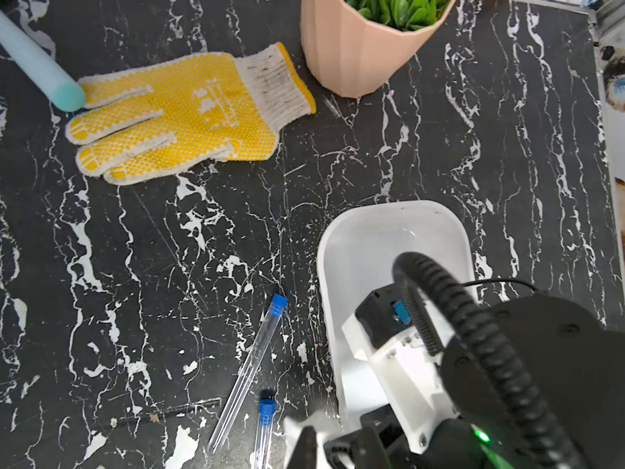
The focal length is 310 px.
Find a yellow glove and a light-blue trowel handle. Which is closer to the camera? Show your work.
Yellow glove: at (197, 108), depth: about 30.8 cm
Light-blue trowel handle: at (53, 81), depth: about 25.8 cm
Depths: 25.8 < 30.8
Closer: light-blue trowel handle
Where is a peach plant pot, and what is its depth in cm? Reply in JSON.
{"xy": [356, 50], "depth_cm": 27.2}
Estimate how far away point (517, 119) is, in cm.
43.6
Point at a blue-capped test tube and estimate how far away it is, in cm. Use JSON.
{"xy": [276, 307], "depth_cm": 31.8}
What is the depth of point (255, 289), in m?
0.326
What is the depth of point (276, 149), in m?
0.339
